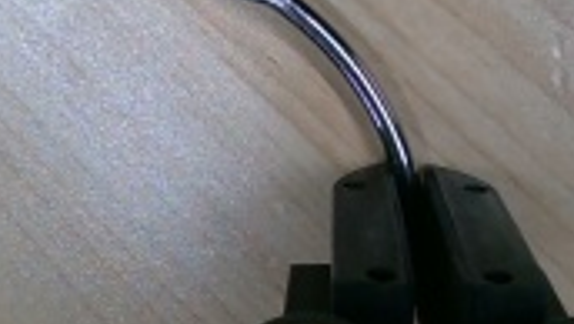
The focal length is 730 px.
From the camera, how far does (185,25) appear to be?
3.92 inches

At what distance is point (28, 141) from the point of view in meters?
0.105

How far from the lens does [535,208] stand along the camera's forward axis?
0.103 metres

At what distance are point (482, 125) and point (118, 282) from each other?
0.191ft

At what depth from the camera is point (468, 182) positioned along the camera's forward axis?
98 mm

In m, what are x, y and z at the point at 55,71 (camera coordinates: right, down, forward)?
(-0.031, -0.012, 0.102)

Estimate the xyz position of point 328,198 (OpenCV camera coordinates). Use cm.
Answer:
(0.6, 0.5, 10.5)

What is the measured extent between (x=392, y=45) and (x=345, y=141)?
0.049 ft

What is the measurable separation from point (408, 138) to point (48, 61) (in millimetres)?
50

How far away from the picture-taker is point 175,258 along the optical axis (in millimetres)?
108

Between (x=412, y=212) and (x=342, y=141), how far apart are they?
0.047 ft

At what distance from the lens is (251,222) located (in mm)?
106

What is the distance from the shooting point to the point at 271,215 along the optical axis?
0.347 feet

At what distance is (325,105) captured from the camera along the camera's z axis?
0.332 feet

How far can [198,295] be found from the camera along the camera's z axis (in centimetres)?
11.0

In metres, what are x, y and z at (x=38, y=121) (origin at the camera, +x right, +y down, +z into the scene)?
(-0.034, -0.005, 0.104)
